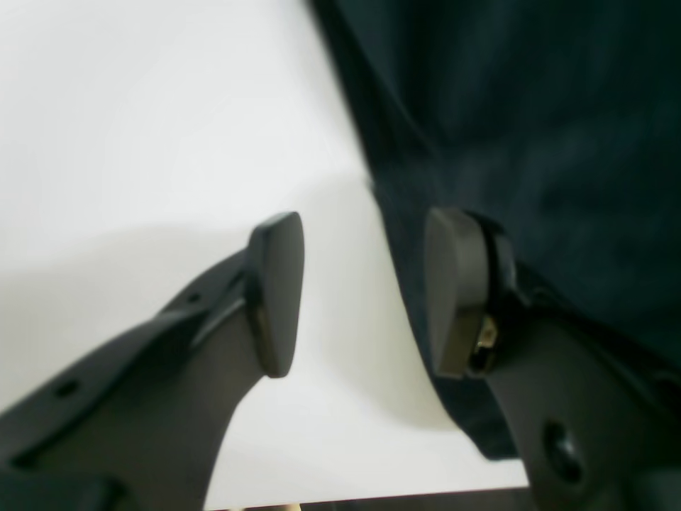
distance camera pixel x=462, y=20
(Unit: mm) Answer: 140 mm
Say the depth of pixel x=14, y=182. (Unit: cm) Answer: 22 cm
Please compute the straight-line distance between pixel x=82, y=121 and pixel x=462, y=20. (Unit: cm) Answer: 18 cm
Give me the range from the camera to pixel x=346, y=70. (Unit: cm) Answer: 16 cm
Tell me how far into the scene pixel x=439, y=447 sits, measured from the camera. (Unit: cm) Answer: 19 cm
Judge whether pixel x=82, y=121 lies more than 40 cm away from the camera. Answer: no
